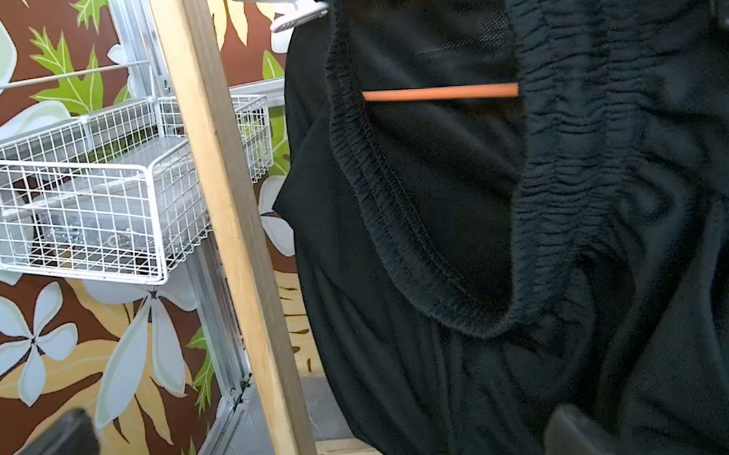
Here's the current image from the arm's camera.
Between point column 613, row 59 and point column 206, row 280, the one more in the foreground is point column 613, row 59.
The z-distance from the camera to point column 469, row 365 is 0.285 metres.
The camera's distance to point column 86, row 89 comes out to 0.464 metres.
Along the camera's viewing axis, point column 429, row 296 is 0.272 metres out.
Judging by eye, point column 706, row 267 is 0.185 metres from the camera.
The distance between the lens and point column 536, row 42 is 0.178 metres.
The real-world distance between point column 86, row 89 and point column 613, row 59 is approximately 0.498 metres.
